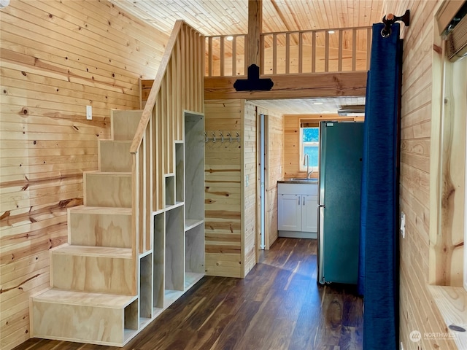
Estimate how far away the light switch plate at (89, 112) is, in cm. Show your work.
Edges: (89, 105), (89, 120)
Real size ~ 14.0 cm
Size in pixels = 120 - 105 = 15 px
Focal length ~ 430 px
Distance = focal length * real size / size in pixels = 430 * 14.0 / 15 = 401.3 cm
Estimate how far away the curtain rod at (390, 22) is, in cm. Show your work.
Edges: (382, 21), (409, 21)
Real size ~ 14.8 cm
Size in pixels = 409 - 382 = 27 px
Distance = focal length * real size / size in pixels = 430 * 14.8 / 27 = 235.7 cm
